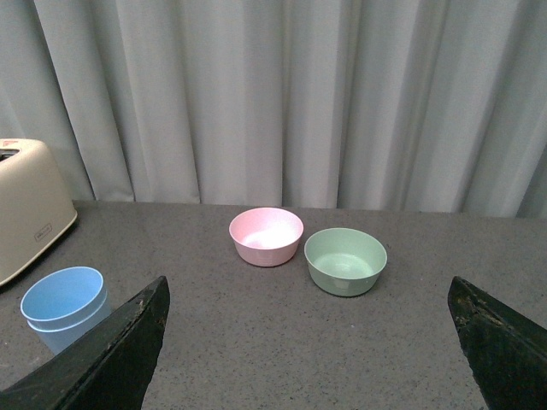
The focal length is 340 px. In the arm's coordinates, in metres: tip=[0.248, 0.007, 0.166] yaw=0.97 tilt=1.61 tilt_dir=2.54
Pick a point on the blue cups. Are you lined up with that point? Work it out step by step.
Blue cups: pixel (65, 306)
Spot straight below the gripper: below the image
Gap right in the image ~ -0.252 m
Gap up in the image ~ 0.209 m
Image right, in the arm's axes = (cos(yaw), sin(yaw)) = (cos(0.97), sin(0.97)) = (0.565, 0.825)
Image up, in the arm's axes = (-sin(yaw), cos(yaw)) = (-0.825, 0.565)
Move = gap right * image right + gap up * image up = -0.252 * (0.565, 0.825) + 0.209 * (-0.825, 0.565) = (-0.315, -0.090) m
New position = tip + move = (0.248, 0.007) + (-0.315, -0.090) = (-0.067, -0.083) m
Distance to move = sqrt((-0.315)**2 + (-0.090)**2) = 0.328 m
Lined up (within 0.02 m)? 0.328 >= 0.02, so no
